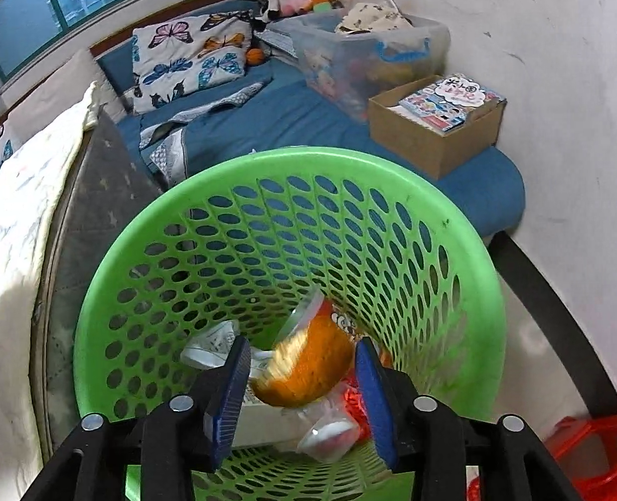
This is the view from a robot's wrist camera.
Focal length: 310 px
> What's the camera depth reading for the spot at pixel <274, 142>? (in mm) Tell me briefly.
739 mm.
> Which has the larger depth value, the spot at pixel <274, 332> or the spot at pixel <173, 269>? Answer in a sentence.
The more distant is the spot at pixel <274, 332>.
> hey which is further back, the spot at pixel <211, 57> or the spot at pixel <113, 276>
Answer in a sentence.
The spot at pixel <211, 57> sits farther back.
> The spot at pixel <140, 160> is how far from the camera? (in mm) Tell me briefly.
Estimated at 905 mm.
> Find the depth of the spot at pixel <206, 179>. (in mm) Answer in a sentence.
I'd estimate 240 mm.
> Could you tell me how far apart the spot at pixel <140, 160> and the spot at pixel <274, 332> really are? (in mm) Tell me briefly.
Around 848 mm, point to point.
